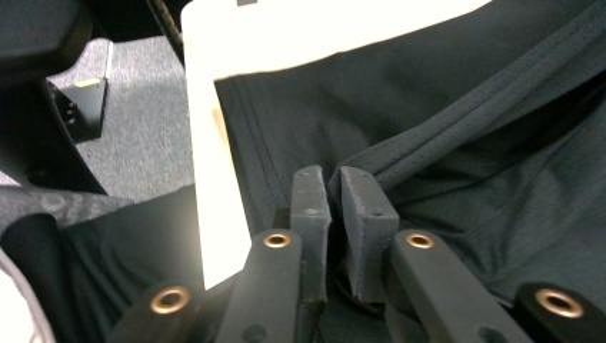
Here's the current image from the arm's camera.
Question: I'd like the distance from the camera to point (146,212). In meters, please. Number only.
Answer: 0.27

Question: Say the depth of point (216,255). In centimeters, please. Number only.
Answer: 17

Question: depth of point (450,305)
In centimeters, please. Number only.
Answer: 5

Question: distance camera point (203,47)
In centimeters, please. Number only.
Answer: 26

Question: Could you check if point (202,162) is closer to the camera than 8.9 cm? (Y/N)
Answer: N

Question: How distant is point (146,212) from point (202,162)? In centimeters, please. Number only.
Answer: 10

